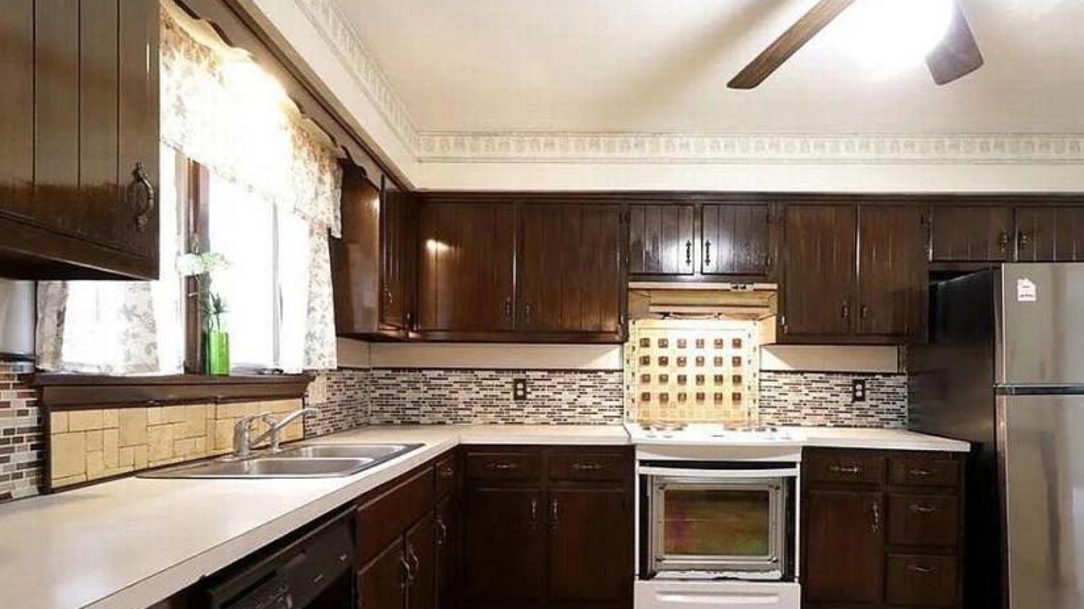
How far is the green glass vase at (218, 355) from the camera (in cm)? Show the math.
Edge pixels: (217, 330), (219, 375)
Real span ≈ 14.8 cm
Span in pixels = √((219 - 217)² + (375 - 330)²) = 45 px
Focal length ≈ 630 px
Depth = focal length · real span / span in pixels = 630 · 14.8 / 45 = 207.2 cm
